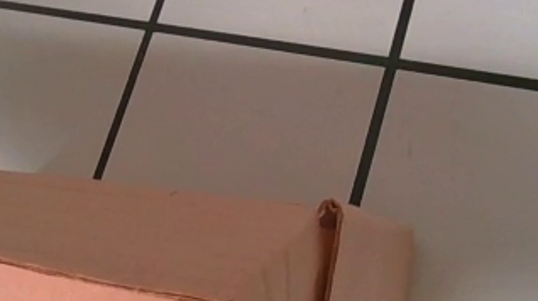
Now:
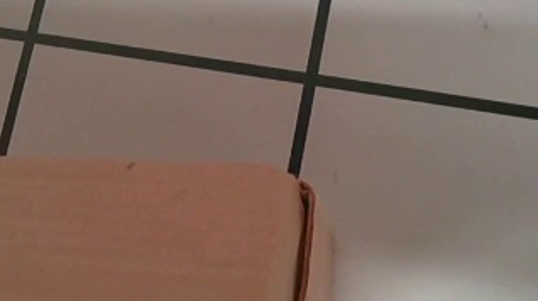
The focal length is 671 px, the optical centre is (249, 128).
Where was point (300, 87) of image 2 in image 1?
[381, 70]
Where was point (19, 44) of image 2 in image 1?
[141, 33]
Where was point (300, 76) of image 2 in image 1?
[382, 60]
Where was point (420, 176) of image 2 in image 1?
[492, 154]
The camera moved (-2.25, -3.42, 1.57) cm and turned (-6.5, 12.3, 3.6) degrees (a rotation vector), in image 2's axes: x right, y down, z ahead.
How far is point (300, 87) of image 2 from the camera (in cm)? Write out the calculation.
Same point in image 1: (381, 70)
Lens distortion: small
With the camera's turn undone = (381, 70) rotated by (6.5, -12.3, -3.6) degrees = (230, -10)
Shift in y = -10 − 87 = -97 px
Pixels from centre = -10 − 128 = -138 px
Depth = (focal length × move down − pixels from centre × move ahead) / shift = (671 × (-3.42) − (-138) × 1.57) / (-97) = (-2294.82 − (-216.66)) / (-97) = -2078.16 / (-97) = 21.4 cm
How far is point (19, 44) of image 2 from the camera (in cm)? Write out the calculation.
Same point in image 1: (141, 33)
Lens distortion: small
With the camera's turn undone = (141, 33) rotated by (6.5, -12.3, -3.6) degrees = (-28, -43)
Shift in y = -43 − 44 = -87 px
Pixels from centre = -43 − 128 = -171 px
Depth = (focal length × move down − pixels from centre × move ahead) / shift = (671 × (-3.42) − (-171) × 1.57) / (-87) = (-2294.82 − (-268.47)) / (-87) = -2026.35 / (-87) = 23.3 cm
